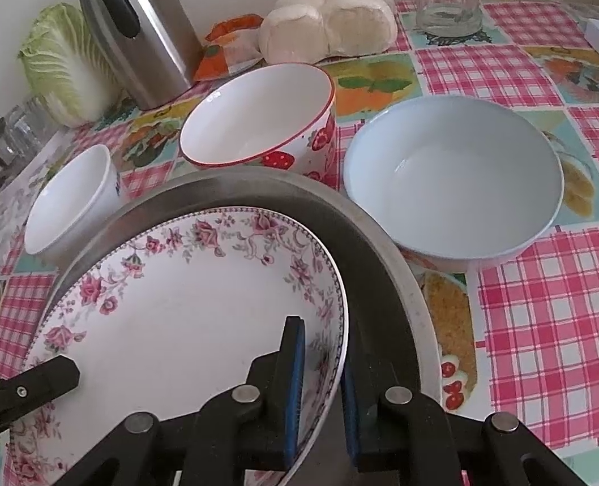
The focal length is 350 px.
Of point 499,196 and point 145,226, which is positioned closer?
point 499,196

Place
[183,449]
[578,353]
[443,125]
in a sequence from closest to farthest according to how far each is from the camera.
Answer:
[183,449], [578,353], [443,125]

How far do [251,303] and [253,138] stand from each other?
0.488 ft

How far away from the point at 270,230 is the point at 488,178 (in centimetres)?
12.4

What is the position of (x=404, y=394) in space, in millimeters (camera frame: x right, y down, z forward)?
(25, 37, 76)

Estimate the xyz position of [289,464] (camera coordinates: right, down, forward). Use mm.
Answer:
(-3, 48, 64)

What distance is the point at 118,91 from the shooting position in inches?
18.90

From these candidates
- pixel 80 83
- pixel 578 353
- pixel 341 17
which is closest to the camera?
pixel 578 353

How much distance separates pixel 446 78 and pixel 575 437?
29.6 centimetres

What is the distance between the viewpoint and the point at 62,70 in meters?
0.374

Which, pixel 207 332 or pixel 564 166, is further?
pixel 564 166

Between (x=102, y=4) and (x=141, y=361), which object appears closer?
(x=141, y=361)

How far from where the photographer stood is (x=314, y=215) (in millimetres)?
158

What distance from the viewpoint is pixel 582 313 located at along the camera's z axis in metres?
0.140

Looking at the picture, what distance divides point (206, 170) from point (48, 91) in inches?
16.76

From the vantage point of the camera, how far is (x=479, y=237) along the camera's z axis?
158mm

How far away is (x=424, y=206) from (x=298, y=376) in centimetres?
12.5

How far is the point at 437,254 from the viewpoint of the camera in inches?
5.13

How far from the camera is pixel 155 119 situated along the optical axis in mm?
397

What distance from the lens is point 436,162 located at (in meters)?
0.189

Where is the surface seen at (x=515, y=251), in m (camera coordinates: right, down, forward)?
(0.087, 0.004, 0.121)

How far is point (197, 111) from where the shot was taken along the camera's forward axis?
0.244 meters

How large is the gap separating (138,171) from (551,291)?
0.377m
